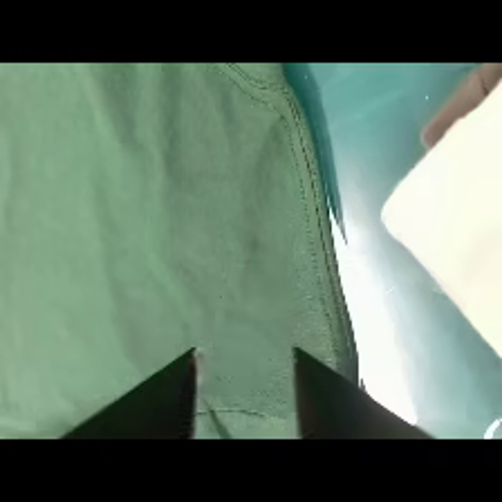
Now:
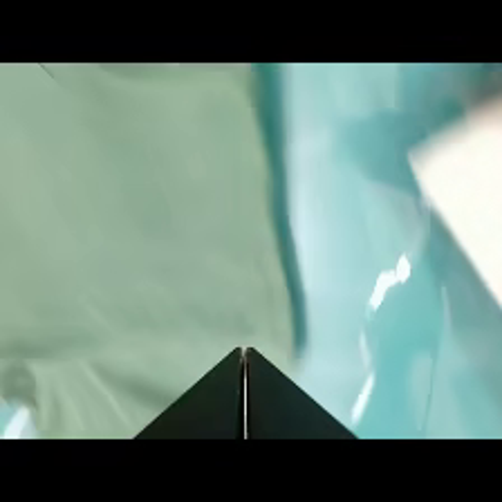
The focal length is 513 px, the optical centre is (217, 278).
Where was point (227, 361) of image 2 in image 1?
on the gripper
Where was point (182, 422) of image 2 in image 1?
on the gripper
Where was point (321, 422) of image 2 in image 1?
on the gripper
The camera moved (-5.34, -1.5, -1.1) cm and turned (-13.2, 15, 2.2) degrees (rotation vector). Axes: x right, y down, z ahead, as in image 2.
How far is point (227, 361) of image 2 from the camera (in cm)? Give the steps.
In image 1: it moves with the camera, so can't triangulate
Depth ≈ 15.0 cm
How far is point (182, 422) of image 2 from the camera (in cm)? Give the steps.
In image 1: it moves with the camera, so can't triangulate
Depth ≈ 11.4 cm
